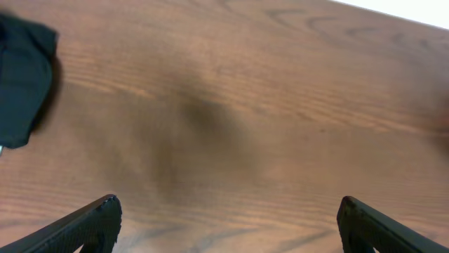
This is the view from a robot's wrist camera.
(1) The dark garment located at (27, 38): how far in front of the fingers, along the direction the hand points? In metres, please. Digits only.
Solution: 0.259
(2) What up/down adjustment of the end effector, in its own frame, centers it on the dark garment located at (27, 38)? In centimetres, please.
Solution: up by 4.5
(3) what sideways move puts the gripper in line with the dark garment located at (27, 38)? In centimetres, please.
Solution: left by 27.3
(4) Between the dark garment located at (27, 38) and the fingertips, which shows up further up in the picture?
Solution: the dark garment located at (27, 38)
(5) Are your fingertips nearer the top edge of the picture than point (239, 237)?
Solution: yes
